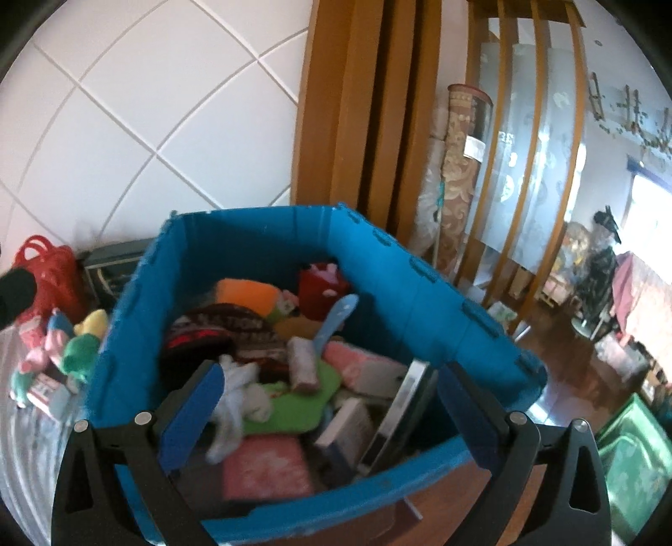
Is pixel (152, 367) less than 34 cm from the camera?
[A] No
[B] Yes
[B] Yes
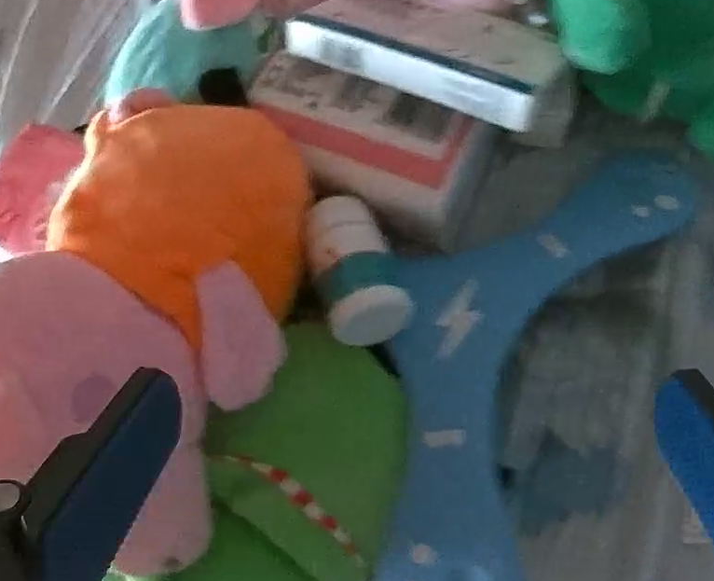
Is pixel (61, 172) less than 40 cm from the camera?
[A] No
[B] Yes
[B] Yes
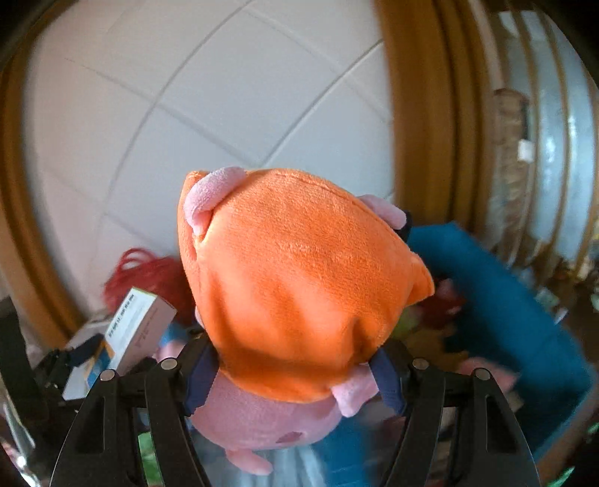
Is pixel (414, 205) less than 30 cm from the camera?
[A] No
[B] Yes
[A] No
